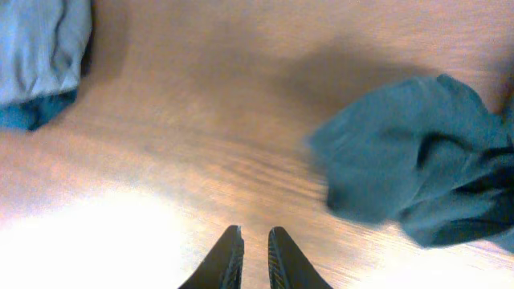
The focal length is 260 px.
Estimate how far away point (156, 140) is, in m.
0.382
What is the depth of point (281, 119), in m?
0.338
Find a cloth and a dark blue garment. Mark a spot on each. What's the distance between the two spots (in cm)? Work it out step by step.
Cloth: pixel (413, 149), depth ≈ 28.3 cm
Dark blue garment: pixel (24, 116), depth ≈ 39.8 cm
Offset in the image plane ≈ 53.1 cm
Depth offset = 39.8 − 28.3 = 11.5 cm
Straight-line distance = √(offset in the image plane² + depth offset²) = √(53.1² + 11.5²) = 54.3 cm
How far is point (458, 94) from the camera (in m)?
0.275
